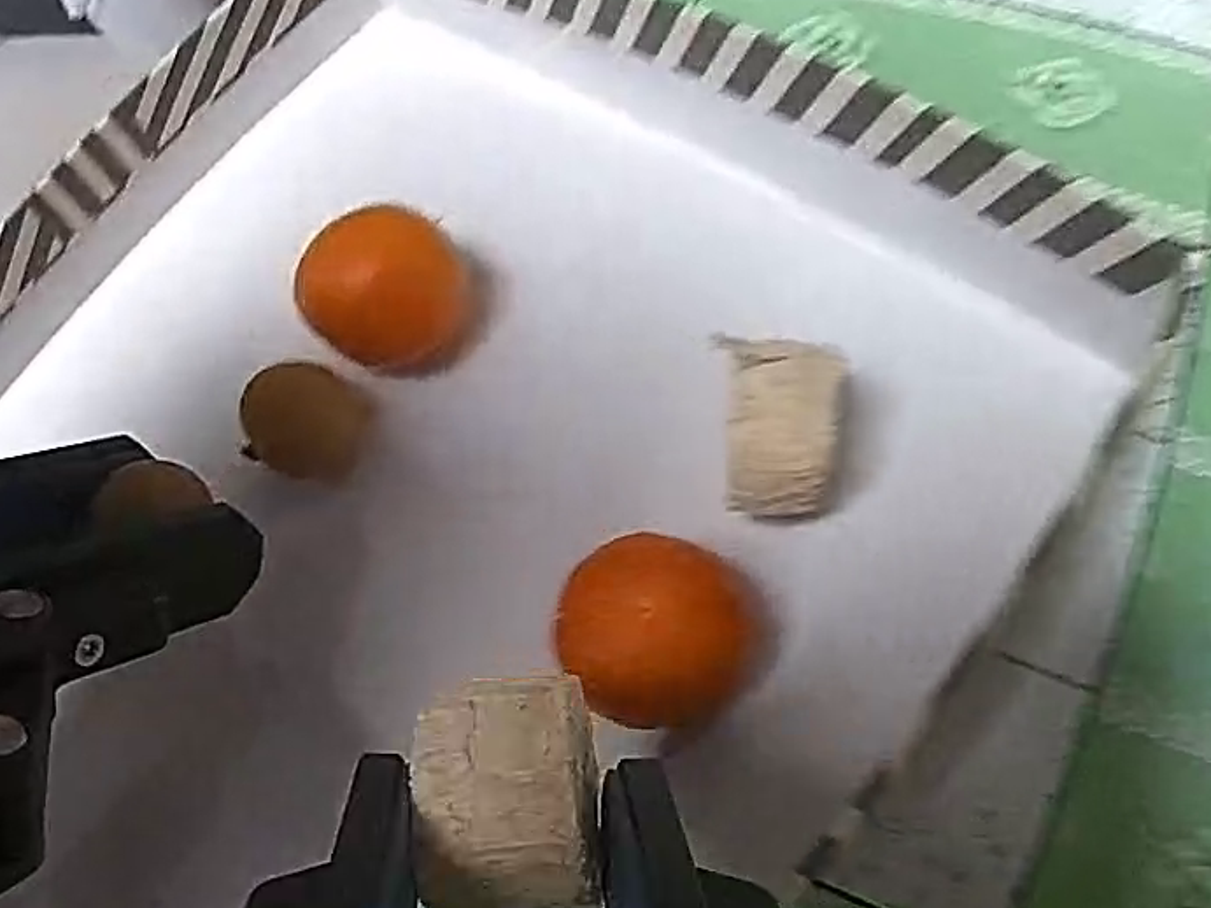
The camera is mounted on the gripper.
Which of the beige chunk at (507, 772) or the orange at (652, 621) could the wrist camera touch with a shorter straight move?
The beige chunk.
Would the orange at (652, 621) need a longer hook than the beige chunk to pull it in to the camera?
Yes.
